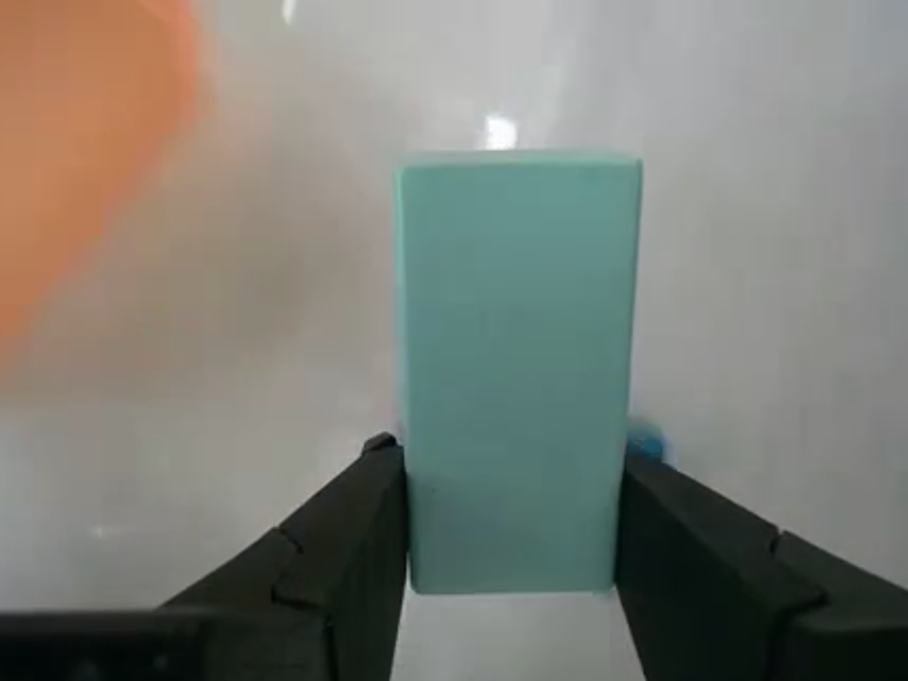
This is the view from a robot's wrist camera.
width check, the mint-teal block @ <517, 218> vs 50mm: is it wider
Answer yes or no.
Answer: No
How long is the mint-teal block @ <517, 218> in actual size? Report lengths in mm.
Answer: 57
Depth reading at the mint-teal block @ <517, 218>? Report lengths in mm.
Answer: 78
